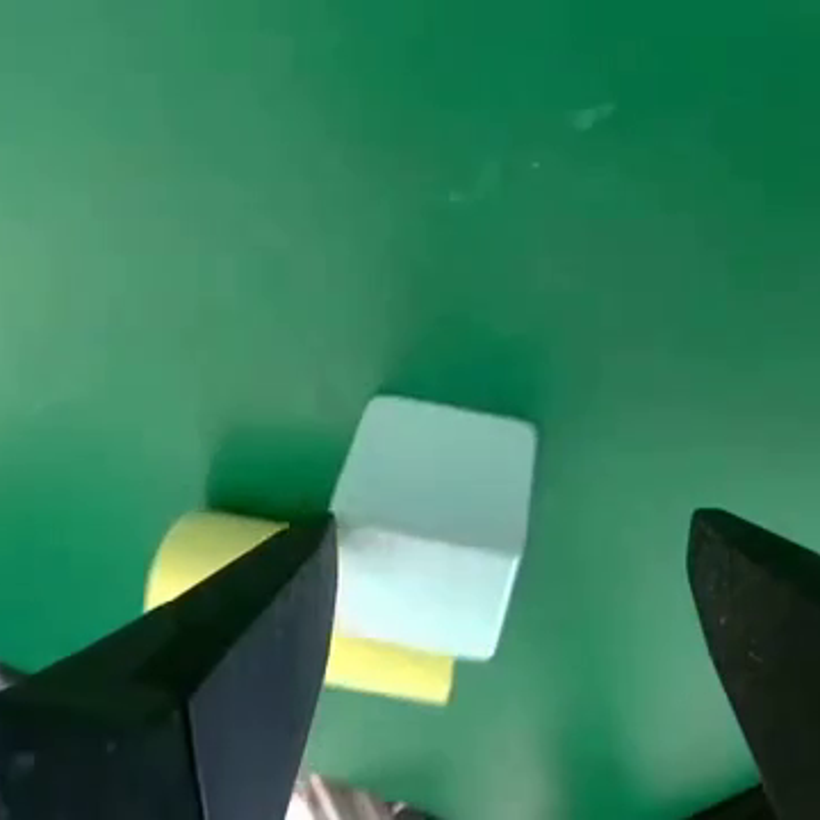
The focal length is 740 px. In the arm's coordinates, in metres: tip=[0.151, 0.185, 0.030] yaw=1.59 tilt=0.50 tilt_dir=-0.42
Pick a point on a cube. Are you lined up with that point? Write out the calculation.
Cube: pixel (431, 525)
Going straight down, the gripper lands at: (543, 375)
Gap right in the picture ≈ -0.012 m
Gap up in the picture ≈ -0.003 m
Picture right, in the arm's axes = (cos(yaw), sin(yaw)) = (cos(1.59), sin(1.59)) = (-0.019, 1.000)
Picture up, in the arm's axes = (-sin(yaw), cos(yaw)) = (-1.000, -0.019)
Move = gap right × picture right + gap up × picture up = -0.012 × (-0.019, 1.000) + (-0.003) × (-1.000, -0.019) = (0.003, -0.012) m
Goal = tip + move = (0.151, 0.185) + (0.003, -0.012) = (0.154, 0.173) m
Length of the move = √(0.003² + (-0.012)²) = 0.012 m
Lined up (within 0.02 m)? 0.012 < 0.02, so yes
